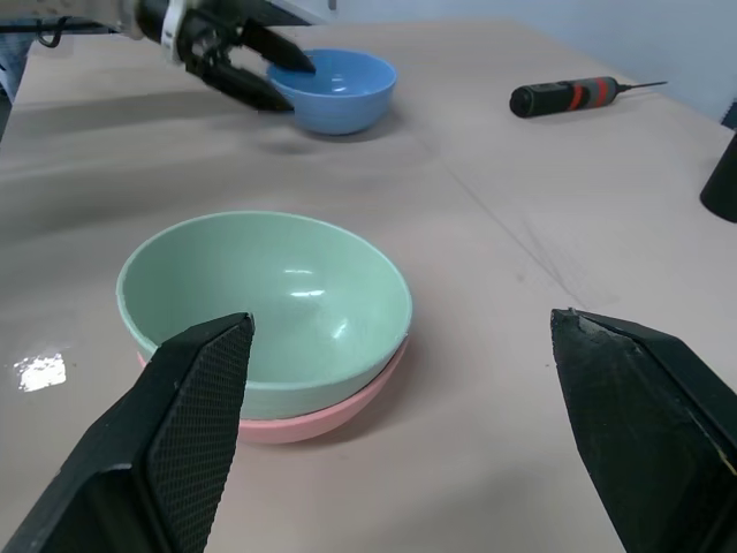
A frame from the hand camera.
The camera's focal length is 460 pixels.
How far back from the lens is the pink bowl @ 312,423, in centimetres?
Around 19.5 centimetres.
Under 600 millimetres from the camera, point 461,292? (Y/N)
Y
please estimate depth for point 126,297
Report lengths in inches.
Roughly 7.9 inches.
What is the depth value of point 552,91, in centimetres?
Somewhere near 52.2 centimetres.
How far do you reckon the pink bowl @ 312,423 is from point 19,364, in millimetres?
Roughly 183 millimetres in a straight line.
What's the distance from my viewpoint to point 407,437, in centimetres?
It's roughly 23.7 centimetres from the lens.
